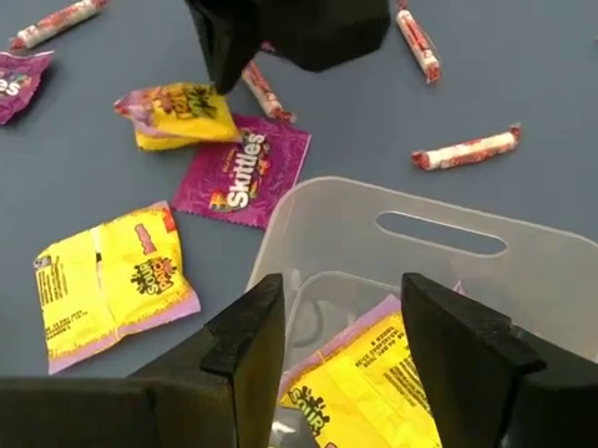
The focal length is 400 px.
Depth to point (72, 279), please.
226 millimetres.
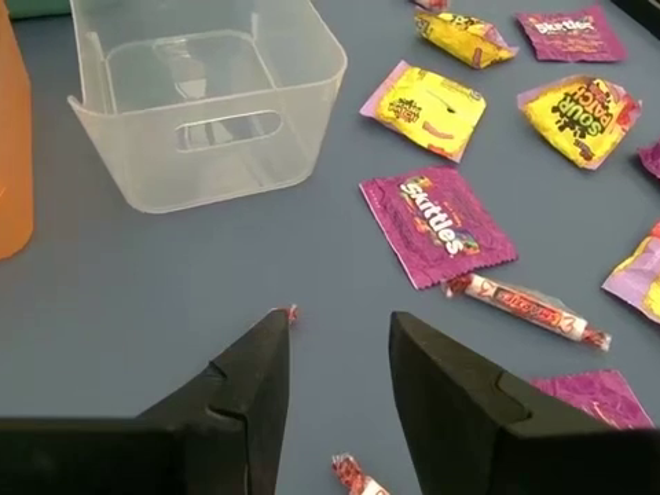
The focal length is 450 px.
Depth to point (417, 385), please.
87 millimetres.
